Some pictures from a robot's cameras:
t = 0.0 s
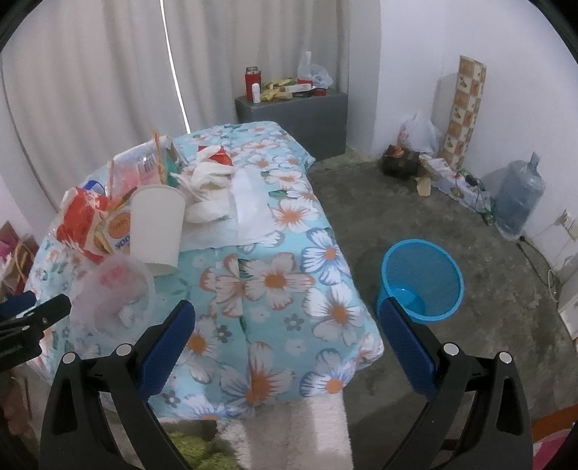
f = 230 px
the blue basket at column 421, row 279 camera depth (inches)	26
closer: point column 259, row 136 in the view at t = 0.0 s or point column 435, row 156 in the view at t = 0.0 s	point column 259, row 136 in the view at t = 0.0 s
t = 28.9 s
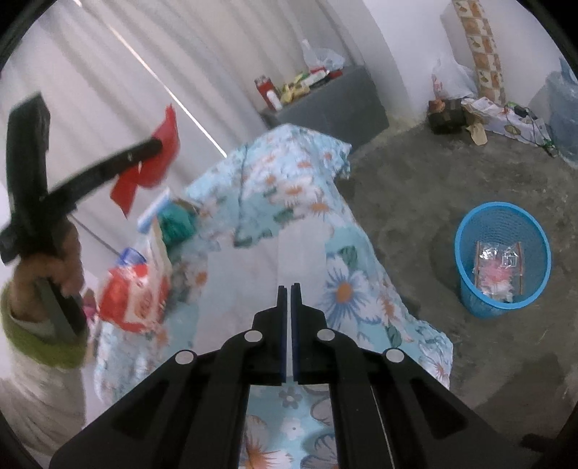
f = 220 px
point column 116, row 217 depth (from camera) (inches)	47
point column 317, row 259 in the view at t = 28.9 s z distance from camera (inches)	8
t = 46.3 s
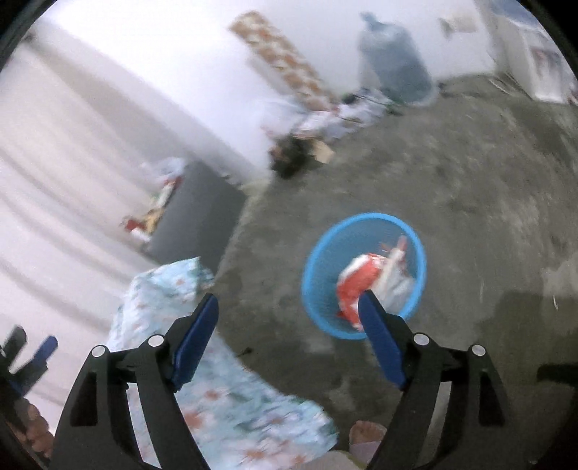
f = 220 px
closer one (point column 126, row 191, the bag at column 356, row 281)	bag at column 356, row 281
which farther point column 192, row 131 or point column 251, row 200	point column 251, row 200
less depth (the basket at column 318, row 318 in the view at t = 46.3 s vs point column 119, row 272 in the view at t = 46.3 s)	basket at column 318, row 318 in the view at t = 46.3 s
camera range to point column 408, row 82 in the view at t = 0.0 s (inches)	40
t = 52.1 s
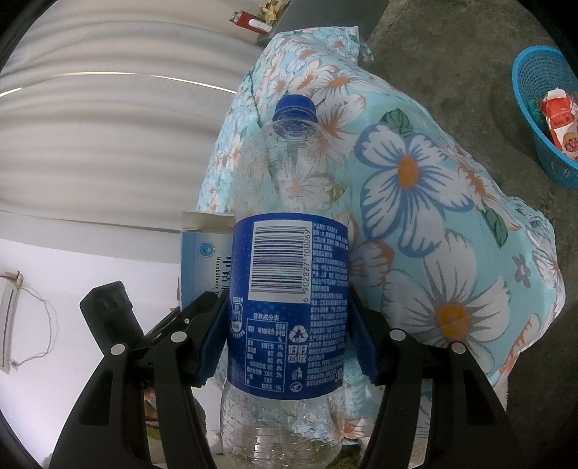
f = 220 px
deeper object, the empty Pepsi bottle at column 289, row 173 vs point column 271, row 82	point column 271, row 82
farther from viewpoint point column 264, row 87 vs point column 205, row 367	point column 264, row 87
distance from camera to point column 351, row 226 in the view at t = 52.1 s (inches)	5
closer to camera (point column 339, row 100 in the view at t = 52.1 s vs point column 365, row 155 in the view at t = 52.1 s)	point column 365, row 155 in the view at t = 52.1 s
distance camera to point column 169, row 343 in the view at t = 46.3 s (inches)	3
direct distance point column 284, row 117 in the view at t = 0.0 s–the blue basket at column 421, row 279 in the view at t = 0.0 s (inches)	38
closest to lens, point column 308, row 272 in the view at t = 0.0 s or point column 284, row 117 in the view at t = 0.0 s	point column 308, row 272 in the view at t = 0.0 s
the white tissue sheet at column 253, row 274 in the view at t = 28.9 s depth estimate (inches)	9
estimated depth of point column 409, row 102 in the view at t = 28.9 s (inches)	35
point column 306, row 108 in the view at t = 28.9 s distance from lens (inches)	36
